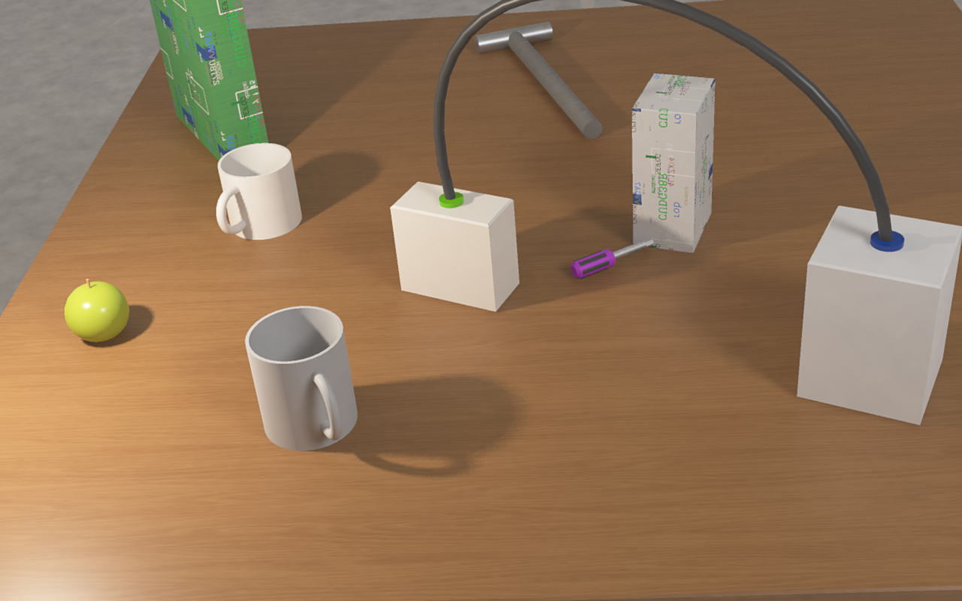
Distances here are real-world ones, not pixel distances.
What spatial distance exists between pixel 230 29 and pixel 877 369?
842 millimetres

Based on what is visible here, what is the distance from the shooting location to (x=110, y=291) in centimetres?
127.3

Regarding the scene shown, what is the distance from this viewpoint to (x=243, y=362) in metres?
1.246

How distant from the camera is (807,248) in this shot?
1337 millimetres

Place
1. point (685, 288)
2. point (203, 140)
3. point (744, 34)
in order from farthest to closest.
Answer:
point (203, 140)
point (685, 288)
point (744, 34)

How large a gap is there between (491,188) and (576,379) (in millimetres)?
381

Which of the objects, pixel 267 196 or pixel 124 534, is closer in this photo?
pixel 124 534

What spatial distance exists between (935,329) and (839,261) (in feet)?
0.311

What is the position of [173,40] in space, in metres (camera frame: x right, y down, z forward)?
(-0.386, -0.326, 1.598)

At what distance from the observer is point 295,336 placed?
45.64 inches

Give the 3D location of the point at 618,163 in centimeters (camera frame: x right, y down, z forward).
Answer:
(16.5, -16.4, 152.2)

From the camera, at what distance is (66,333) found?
1.312 meters

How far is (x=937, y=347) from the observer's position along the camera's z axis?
43.04 inches

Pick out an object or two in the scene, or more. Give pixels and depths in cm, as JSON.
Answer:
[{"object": "hammer", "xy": [541, 70], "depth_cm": 170.2}]

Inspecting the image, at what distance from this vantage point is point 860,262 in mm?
1049

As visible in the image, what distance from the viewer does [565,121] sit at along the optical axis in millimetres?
1624

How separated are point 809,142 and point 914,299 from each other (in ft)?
1.759

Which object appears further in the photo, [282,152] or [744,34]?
[282,152]
